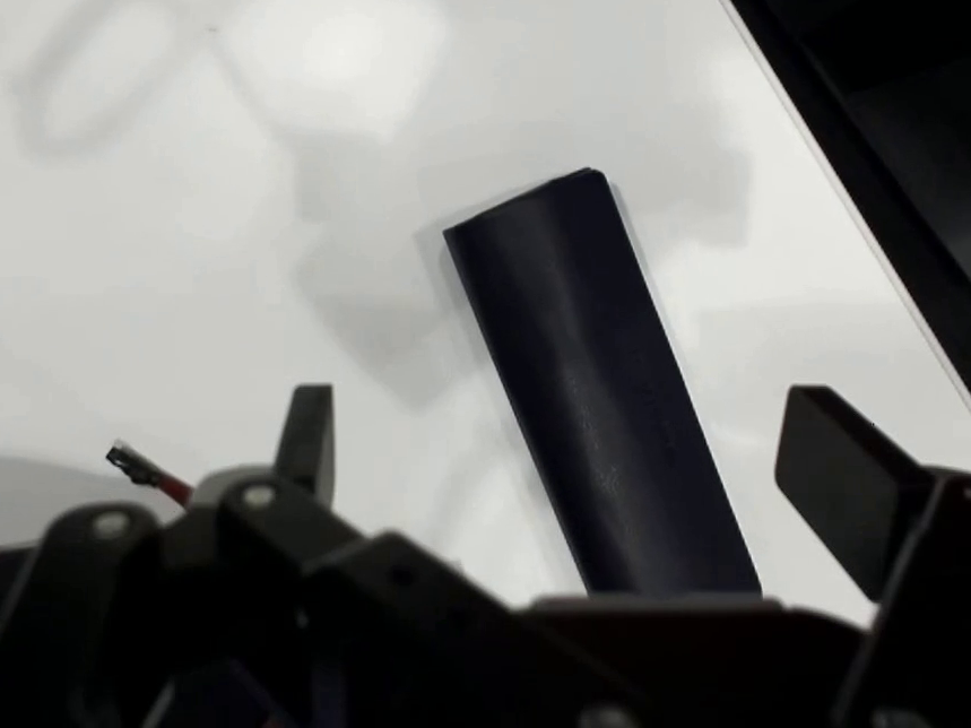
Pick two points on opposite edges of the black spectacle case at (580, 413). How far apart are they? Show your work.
Actual size ≈ 5.8 cm
Opposite edges: (523, 436), (680, 375)
Size in pixels = √((680 - 523)² + (436 - 375)²) = 168 px
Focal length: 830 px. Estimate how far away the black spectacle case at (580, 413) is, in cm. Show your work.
Depth = focal length · actual size / size in pixels = 830 · 5.8 / 168 = 28.7 cm
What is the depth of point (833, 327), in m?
0.29
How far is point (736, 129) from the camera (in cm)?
29.0
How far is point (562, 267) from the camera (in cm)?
27.4
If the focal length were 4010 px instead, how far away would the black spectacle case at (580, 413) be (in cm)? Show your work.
Depth = focal length · actual size / size in pixels = 4010 · 5.8 / 168 = 138.4 cm
